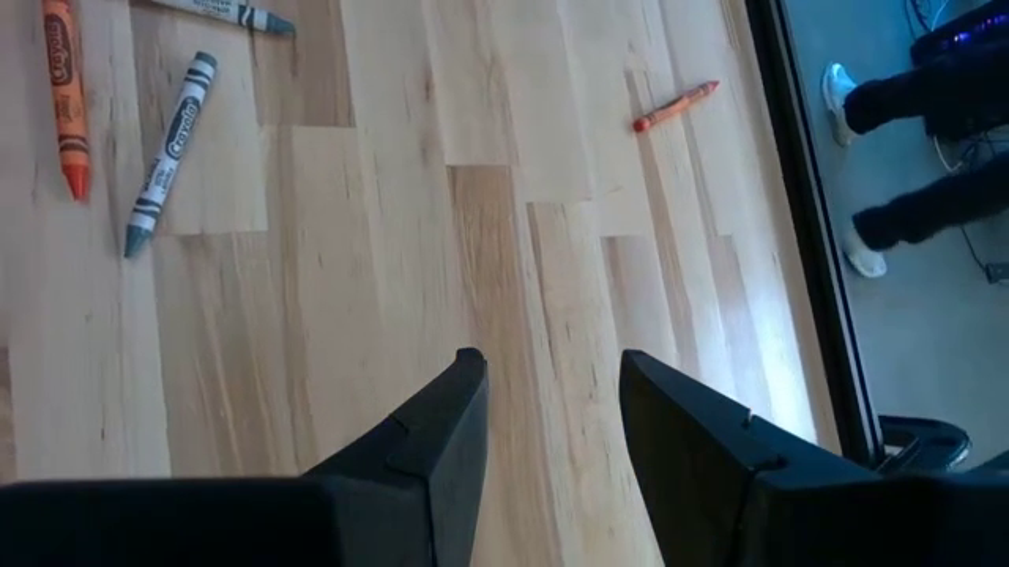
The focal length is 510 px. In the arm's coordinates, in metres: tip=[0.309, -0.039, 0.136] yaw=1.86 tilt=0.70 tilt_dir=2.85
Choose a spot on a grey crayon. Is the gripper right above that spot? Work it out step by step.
Grey crayon: at (167, 151)
Spot straight below the gripper: (405, 382)
Error right in the picture: about -0.106 m
Error up in the picture: about 0.090 m
Picture right, in the arm's axes = (cos(yaw), sin(yaw)) = (cos(1.86), sin(1.86)) = (-0.285, 0.958)
Picture up, in the arm's axes = (-sin(yaw), cos(yaw)) = (-0.958, -0.285)
Move = error right * picture right + error up * picture up = -0.106 * (-0.285, 0.958) + 0.090 * (-0.958, -0.285) = (-0.056, -0.127) m
Goal = tip + move = (0.309, -0.039) + (-0.056, -0.127) = (0.253, -0.166) m
Distance to move = sqrt((-0.056)^2 + (-0.127)^2) = 0.139 m
Lined up (within 0.02 m)? 0.139 >= 0.02, so no
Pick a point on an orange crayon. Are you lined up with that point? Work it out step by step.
Orange crayon: at (62, 92)
Spot straight below the gripper: (405, 382)
Error right in the picture: about -0.141 m
Error up in the picture: about 0.106 m
Picture right, in the arm's axes = (cos(yaw), sin(yaw)) = (cos(1.86), sin(1.86)) = (-0.285, 0.958)
Picture up, in the arm's axes = (-sin(yaw), cos(yaw)) = (-0.958, -0.285)
Move = error right * picture right + error up * picture up = -0.141 * (-0.285, 0.958) + 0.106 * (-0.958, -0.285) = (-0.061, -0.165) m
Goal = tip + move = (0.309, -0.039) + (-0.061, -0.165) = (0.248, -0.204) m
Distance to move = sqrt((-0.061)^2 + (-0.165)^2) = 0.176 m
Lined up (within 0.02 m)? 0.176 >= 0.02, so no
